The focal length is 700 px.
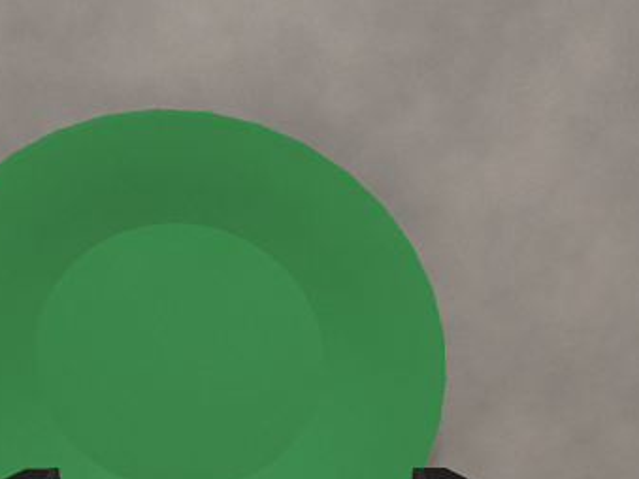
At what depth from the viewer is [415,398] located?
0.271 m

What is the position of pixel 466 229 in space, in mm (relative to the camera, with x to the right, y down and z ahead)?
(56, -4, 277)

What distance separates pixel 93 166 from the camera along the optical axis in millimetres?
243

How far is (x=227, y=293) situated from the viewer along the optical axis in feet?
0.889

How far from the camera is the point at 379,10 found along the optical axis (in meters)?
0.255

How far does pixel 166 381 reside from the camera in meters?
0.278

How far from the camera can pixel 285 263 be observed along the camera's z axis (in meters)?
0.269

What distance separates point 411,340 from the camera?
26.6 centimetres

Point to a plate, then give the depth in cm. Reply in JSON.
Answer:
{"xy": [178, 355], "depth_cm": 27.6}

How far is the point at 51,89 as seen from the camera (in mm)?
251
